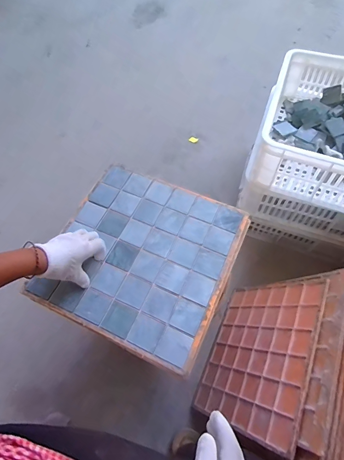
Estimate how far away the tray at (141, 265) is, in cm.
60.2
